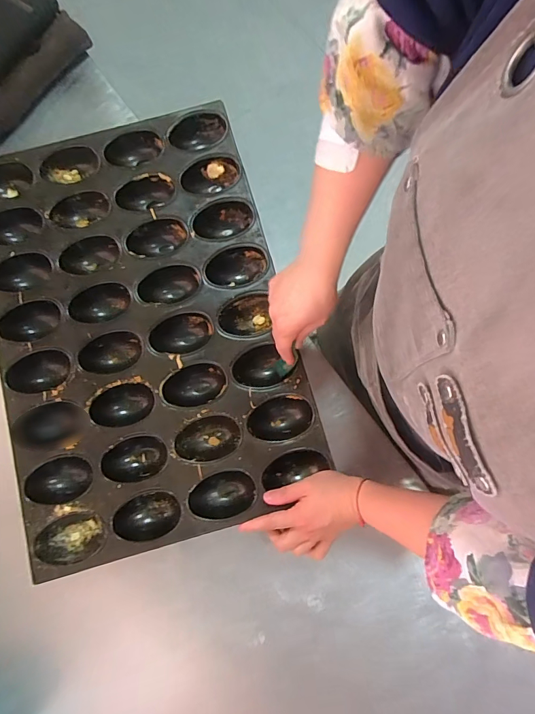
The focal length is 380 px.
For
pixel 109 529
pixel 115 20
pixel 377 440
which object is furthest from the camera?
pixel 115 20

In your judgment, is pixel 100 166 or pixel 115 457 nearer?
pixel 115 457

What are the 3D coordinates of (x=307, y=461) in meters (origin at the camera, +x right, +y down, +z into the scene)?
(0.057, 0.150, 0.543)

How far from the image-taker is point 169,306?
538 millimetres

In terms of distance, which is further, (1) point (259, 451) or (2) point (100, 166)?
(2) point (100, 166)

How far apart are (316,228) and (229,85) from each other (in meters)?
1.371

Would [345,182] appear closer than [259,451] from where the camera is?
Yes

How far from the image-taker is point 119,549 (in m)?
0.479

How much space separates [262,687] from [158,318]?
0.512 m

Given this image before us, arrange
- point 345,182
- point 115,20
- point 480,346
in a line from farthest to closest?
1. point 115,20
2. point 345,182
3. point 480,346

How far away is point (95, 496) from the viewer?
0.484 m

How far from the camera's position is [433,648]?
52.1cm

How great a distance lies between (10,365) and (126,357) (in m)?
0.146

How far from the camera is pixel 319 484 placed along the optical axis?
0.474 meters

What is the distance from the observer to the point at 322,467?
1.732 ft

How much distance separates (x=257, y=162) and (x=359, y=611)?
1.465 meters

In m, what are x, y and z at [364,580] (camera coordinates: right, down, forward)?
(0.132, 0.308, 0.520)

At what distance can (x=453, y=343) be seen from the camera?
20.5 centimetres

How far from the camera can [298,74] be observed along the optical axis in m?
1.413

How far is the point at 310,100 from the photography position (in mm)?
1425

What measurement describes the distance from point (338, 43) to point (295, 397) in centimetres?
37.0

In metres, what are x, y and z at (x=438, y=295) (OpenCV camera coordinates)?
(0.093, -0.033, 0.210)

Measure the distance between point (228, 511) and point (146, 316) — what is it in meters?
0.289
